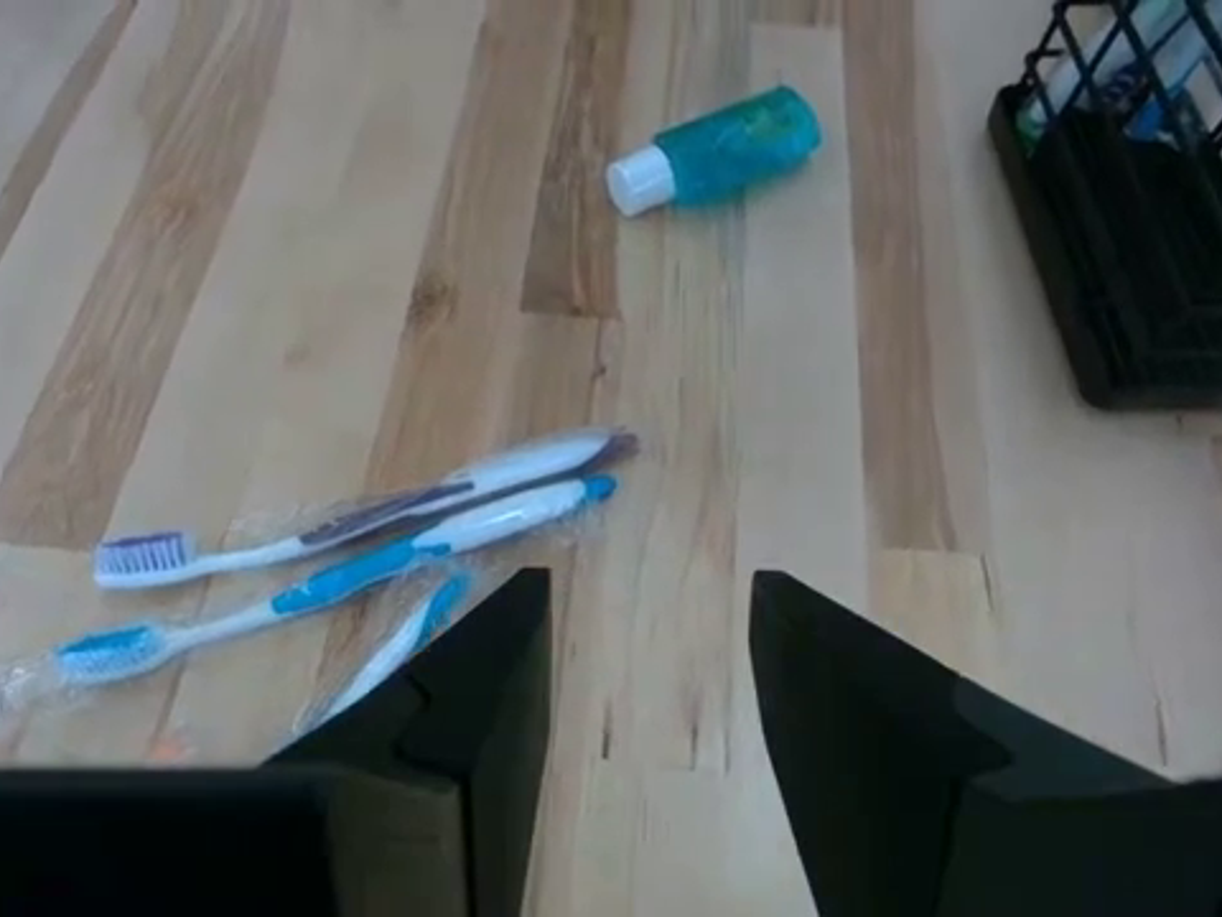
For the bottle at (752, 141), the width is 3.3 centimeters.
As far as I can tell, the bottle at (752, 141) is 34.0 centimeters from the camera.
In real life, the bottle at (752, 141) is about 9.3 centimeters long.
In this image, the depth of the toothbrush at (118, 653) is roughly 25.3 centimeters.
